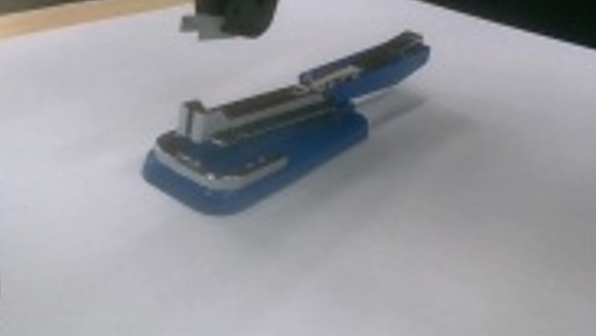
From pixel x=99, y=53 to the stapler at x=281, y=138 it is 18 cm.
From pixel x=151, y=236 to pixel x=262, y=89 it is 18 cm.
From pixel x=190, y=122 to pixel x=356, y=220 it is 9 cm.
